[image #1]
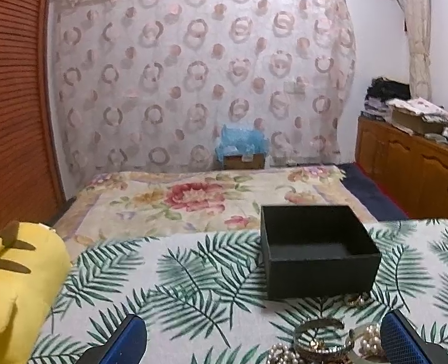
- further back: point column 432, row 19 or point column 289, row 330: point column 432, row 19
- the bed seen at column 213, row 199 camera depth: 4 feet
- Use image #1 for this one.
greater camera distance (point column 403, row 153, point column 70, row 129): point column 70, row 129
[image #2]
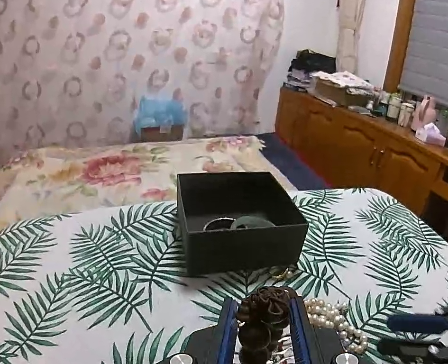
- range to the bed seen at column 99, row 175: 4 feet
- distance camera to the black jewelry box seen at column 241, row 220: 1 foot
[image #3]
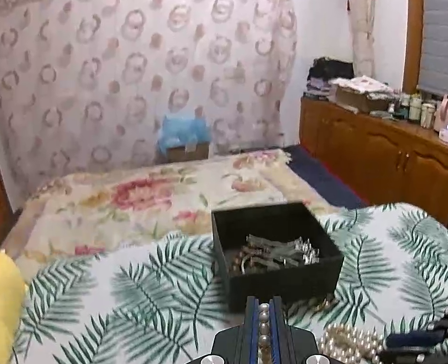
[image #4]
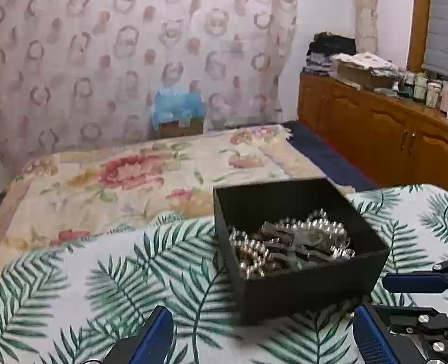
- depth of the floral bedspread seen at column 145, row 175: 4 feet
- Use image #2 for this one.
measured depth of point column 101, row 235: 1 foot
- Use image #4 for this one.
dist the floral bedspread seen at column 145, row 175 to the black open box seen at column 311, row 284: 3 feet
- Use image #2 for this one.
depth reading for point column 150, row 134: 6 feet
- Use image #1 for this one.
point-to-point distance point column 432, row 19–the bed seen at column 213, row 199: 7 feet
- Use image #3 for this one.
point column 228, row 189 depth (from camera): 4 feet
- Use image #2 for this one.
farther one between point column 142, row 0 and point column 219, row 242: point column 142, row 0
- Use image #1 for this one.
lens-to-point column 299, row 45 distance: 7 feet
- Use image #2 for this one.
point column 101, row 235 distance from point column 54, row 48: 6 feet
